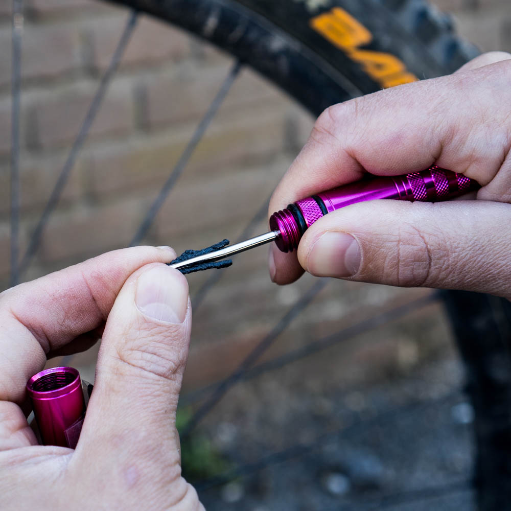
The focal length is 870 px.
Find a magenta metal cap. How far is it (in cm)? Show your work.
Position in the image: (57, 405)
Edge pixels: (53, 367), (63, 446)
Apparent span = √((63 − 53)² + (446 − 367)²) = 80 px
Physical span ≈ 2.2 cm
Depth = focal length × physical span / apparent span = 870 × 2.2 / 80 = 23.9 cm
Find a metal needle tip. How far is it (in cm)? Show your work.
Position in the image: (229, 250)
Edge pixels: (171, 267), (279, 233)
Apparent span = √((279 − 171)² + (267 − 233)²) = 113 px
Physical span ≈ 3.4 cm
Depth = focal length × physical span / apparent span = 870 × 3.4 / 113 = 26.2 cm
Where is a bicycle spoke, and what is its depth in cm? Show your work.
Position in the image: (323, 440)
Edge pixels: (196, 487), (460, 391)
Apparent span = √((460 − 196)² + (487 − 391)²) = 281 px
Physical span ≈ 16.2 cm
Depth = focal length × physical span / apparent span = 870 × 16.2 / 281 = 50.2 cm
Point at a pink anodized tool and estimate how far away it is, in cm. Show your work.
Position in the image: (342, 198)
Edge pixels: (173, 264), (477, 183)
Apparent span = √((477 − 173)² + (264 − 183)²) = 315 px
Physical span ≈ 9.6 cm
Depth = focal length × physical span / apparent span = 870 × 9.6 / 315 = 26.5 cm
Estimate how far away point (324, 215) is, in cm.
26.0
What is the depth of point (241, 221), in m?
0.535
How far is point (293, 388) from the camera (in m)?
0.565
